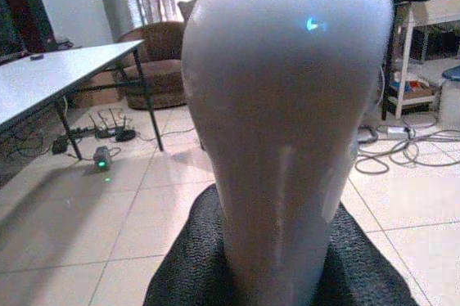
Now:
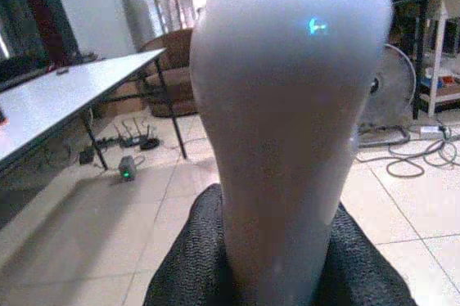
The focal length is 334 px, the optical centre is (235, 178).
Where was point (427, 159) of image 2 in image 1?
[392, 158]
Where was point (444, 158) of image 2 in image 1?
[407, 157]
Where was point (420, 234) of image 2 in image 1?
[382, 226]
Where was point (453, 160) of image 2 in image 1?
[415, 159]
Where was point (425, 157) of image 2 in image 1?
[390, 155]
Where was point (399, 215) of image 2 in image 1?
[364, 209]
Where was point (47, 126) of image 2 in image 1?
[21, 109]
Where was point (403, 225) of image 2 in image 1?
[367, 218]
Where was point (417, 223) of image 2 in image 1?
[380, 216]
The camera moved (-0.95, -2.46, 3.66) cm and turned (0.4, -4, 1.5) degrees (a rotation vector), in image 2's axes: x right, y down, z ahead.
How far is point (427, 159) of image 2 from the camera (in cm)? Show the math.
Same point in image 1: (392, 158)
Lens distortion: small
With the camera's turn undone = (392, 158) rotated by (-0.4, 4, -1.5) degrees = (421, 155)
Shift in x = 421 - 427 = -6 px, too small to triangulate
Depth by eye ≈ 154.5 cm
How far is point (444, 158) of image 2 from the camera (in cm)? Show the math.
Same point in image 1: (407, 157)
Lens distortion: small
With the camera's turn undone = (407, 157) rotated by (-0.4, 4, -1.5) degrees = (437, 154)
Shift in x = 437 - 444 = -7 px, too small to triangulate
Depth by eye ≈ 153.3 cm
